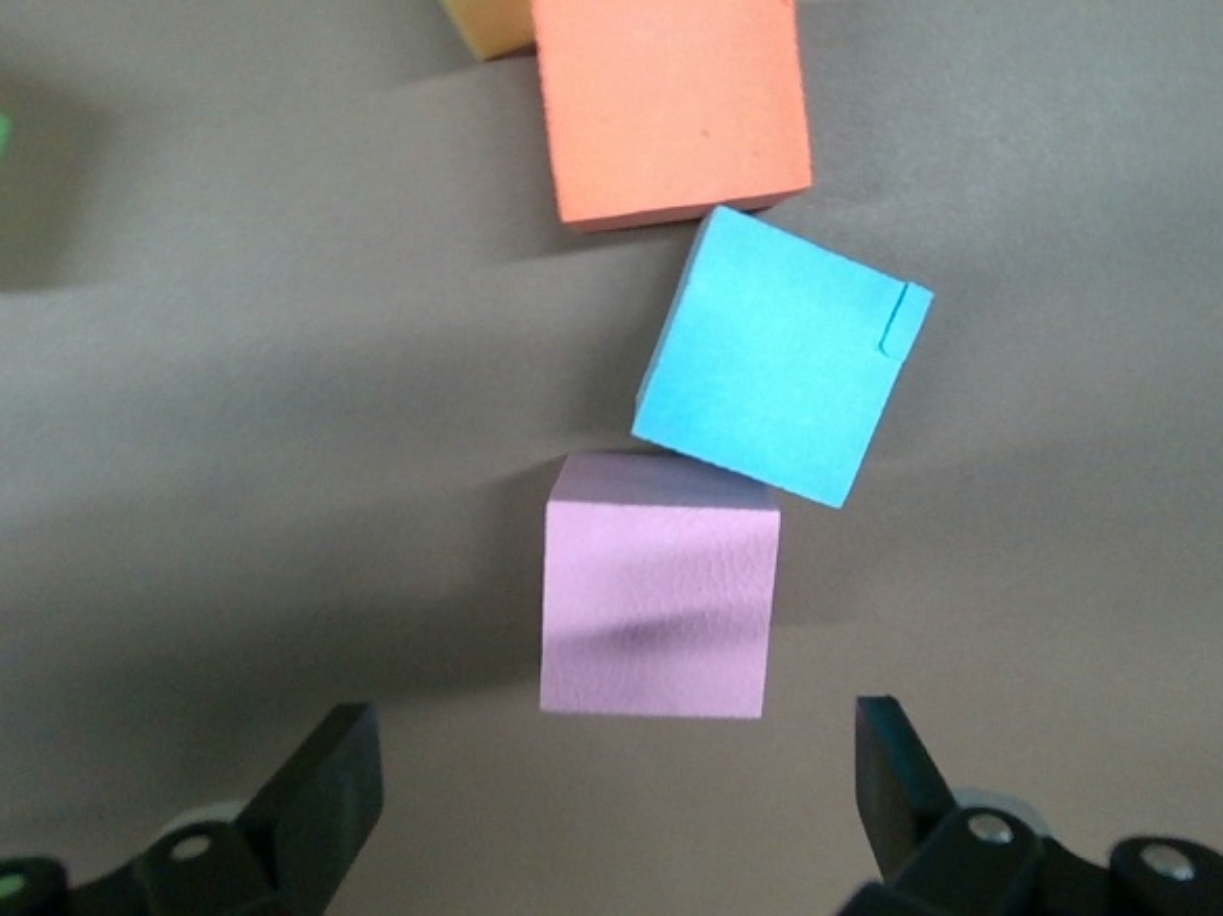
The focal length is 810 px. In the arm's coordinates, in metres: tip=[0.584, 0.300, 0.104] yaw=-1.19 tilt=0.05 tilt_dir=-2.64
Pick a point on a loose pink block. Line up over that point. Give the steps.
Loose pink block: at (660, 612)
Going straight down, the gripper lands at: (628, 615)
Offset right in the picture ≈ 0.009 m
Offset up in the picture ≈ 0.001 m
Picture right, in the arm's axes = (cos(yaw), sin(yaw)) = (cos(-1.19), sin(-1.19)) = (0.372, -0.928)
Picture up, in the arm's axes = (-sin(yaw), cos(yaw)) = (0.928, 0.372)
Move = offset right · picture right + offset up · picture up = 0.009 · (0.372, -0.928) + 0.001 · (0.928, 0.372) = (0.004, -0.008) m
Goal = tip + move = (0.584, 0.300) + (0.004, -0.008) = (0.588, 0.292) m
Length of the move = √(0.004² + (-0.008)²) = 0.009 m
Lined up to begin with (within 0.02 m)? 0.009 < 0.02, so yes
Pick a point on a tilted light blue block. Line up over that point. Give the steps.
Tilted light blue block: at (781, 357)
Going straight down, the gripper lands at: (628, 615)
Offset right in the picture ≈ 0.040 m
Offset up in the picture ≈ 0.067 m
Picture right, in the arm's axes = (cos(yaw), sin(yaw)) = (cos(-1.19), sin(-1.19)) = (0.372, -0.928)
Picture up, in the arm's axes = (-sin(yaw), cos(yaw)) = (0.928, 0.372)
Move = offset right · picture right + offset up · picture up = 0.040 · (0.372, -0.928) + 0.067 · (0.928, 0.372) = (0.077, -0.012) m
Goal = tip + move = (0.584, 0.300) + (0.077, -0.012) = (0.661, 0.288) m
Length of the move = √(0.077² + (-0.012)²) = 0.078 m
Lined up to begin with (within 0.02 m)? 0.078 ≥ 0.02, so no
